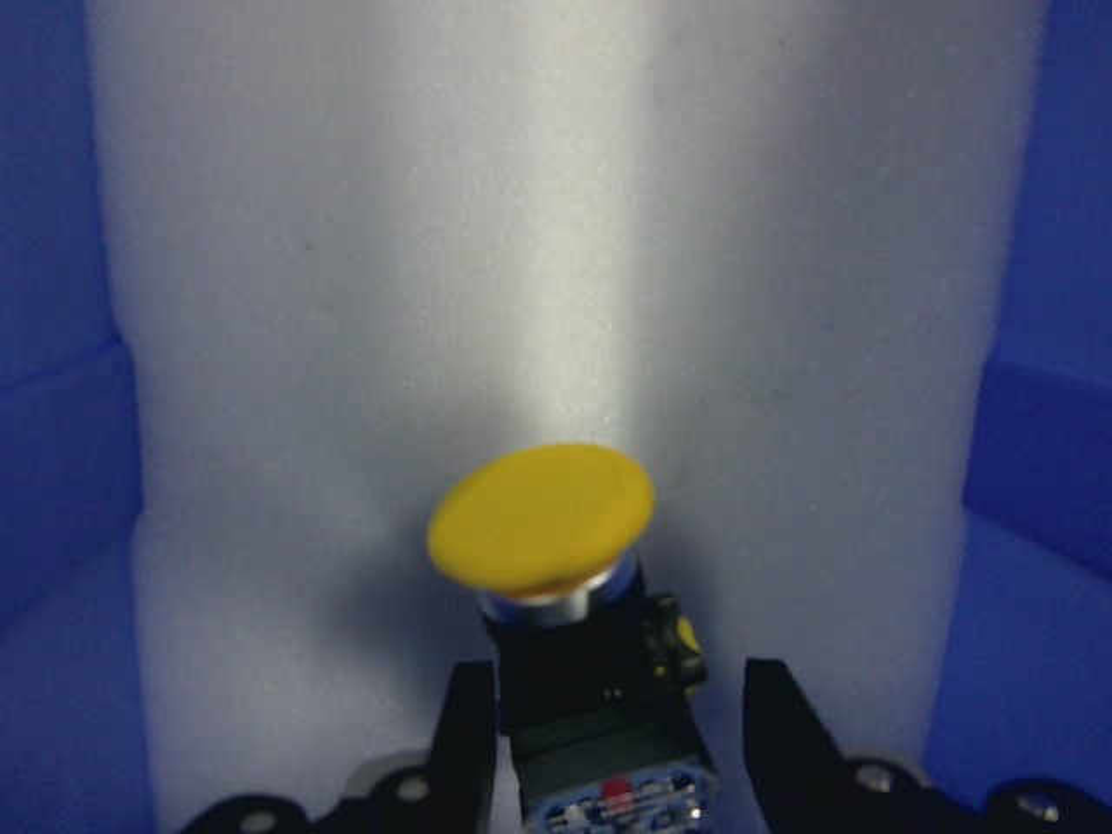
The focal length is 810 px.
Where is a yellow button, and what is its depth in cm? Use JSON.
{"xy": [541, 520], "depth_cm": 14.3}
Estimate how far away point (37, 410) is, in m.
0.12
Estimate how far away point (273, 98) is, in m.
0.14
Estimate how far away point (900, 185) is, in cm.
16.2
